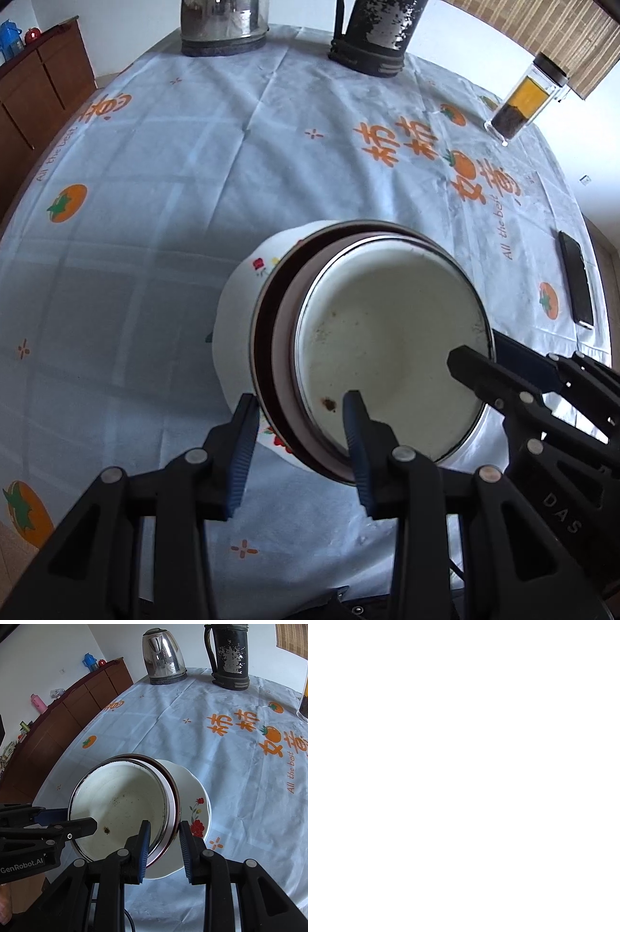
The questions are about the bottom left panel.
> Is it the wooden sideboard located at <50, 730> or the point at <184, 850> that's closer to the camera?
the point at <184, 850>
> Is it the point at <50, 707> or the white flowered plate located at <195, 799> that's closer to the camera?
the white flowered plate located at <195, 799>
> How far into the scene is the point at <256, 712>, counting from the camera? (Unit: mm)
287 mm
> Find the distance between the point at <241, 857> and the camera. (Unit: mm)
158 mm
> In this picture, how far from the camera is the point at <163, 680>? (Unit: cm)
47.6 cm
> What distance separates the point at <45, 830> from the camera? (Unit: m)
0.085 m
